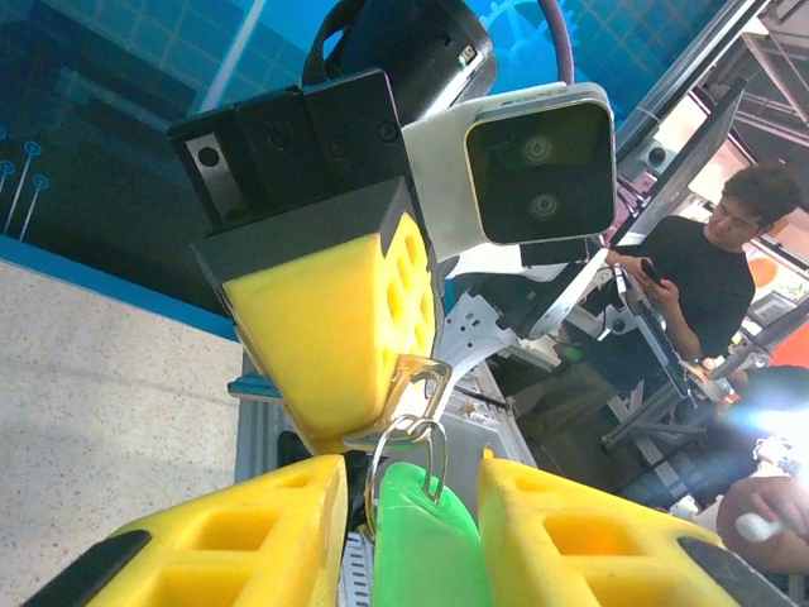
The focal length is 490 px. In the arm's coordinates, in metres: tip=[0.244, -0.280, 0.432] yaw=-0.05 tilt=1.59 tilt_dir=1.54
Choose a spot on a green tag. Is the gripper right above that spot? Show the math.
Green tag: at (427, 553)
Going straight down, the gripper lands at: (406, 488)
Gap right in the picture ≈ 0.005 m
Gap up in the picture ≈ -0.012 m
Picture right, in the arm's axes = (cos(yaw), sin(yaw)) = (cos(-0.05), sin(-0.05)) = (0.999, -0.050)
Picture up, in the arm's axes = (-sin(yaw), cos(yaw)) = (0.050, 0.999)
Move = gap right × picture right + gap up × picture up = 0.005 × (0.999, -0.050) + (-0.012) × (0.050, 0.999) = (0.004, -0.012) m
Goal = tip + move = (0.244, -0.280) + (0.004, -0.012) = (0.248, -0.292) m
Length of the move = √(0.004² + (-0.012)²) = 0.013 m
Lined up (within 0.02 m)? 0.013 < 0.02, so yes
